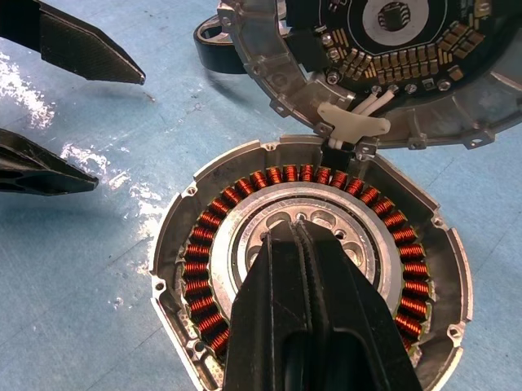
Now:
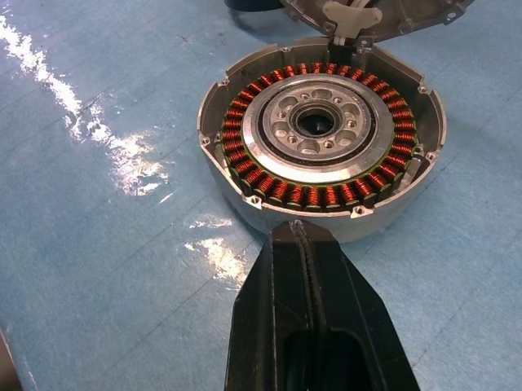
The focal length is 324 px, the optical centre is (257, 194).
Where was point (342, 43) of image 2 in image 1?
[338, 146]
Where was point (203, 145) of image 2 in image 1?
[157, 293]
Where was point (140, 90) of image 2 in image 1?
[91, 162]
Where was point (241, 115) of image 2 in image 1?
[211, 238]
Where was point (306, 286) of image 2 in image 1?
on the gripper
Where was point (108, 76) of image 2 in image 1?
[54, 140]
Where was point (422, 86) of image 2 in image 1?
[436, 217]
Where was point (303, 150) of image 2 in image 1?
hidden
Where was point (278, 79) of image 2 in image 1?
[259, 186]
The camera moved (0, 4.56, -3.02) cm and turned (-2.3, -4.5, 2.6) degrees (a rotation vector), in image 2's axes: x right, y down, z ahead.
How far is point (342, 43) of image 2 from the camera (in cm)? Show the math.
Match in image 1: (338, 146)
Lens distortion: small
Without the rotation = (338, 146) rotated by (2.3, 4.5, -2.6) degrees = (364, 127)
Parallax in y = 127 - 43 = 84 px
Pixels from centre = 127 - 194 = -67 px
Depth = (focal length * move down - pixels from centre * move ahead) / parallax = (324 * 4.56 - (-67) * (-3.02)) / 84 = (1477.44 - 202.34) / 84 = 1275.1 / 84 = 15.2 cm
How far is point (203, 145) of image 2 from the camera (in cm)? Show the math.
Match in image 1: (157, 293)
Lens distortion: small
Without the rotation = (157, 293) rotated by (2.3, 4.5, -2.6) degrees = (189, 281)
Parallax in y = 281 - 145 = 136 px
Pixels from centre = 281 - 194 = 87 px
Depth = (focal length * move down - pixels from centre * move ahead) / parallax = (324 * 4.56 - 87 * (-3.02)) / 136 = (1477.44 - (-262.74)) / 136 = 1740.18 / 136 = 12.8 cm
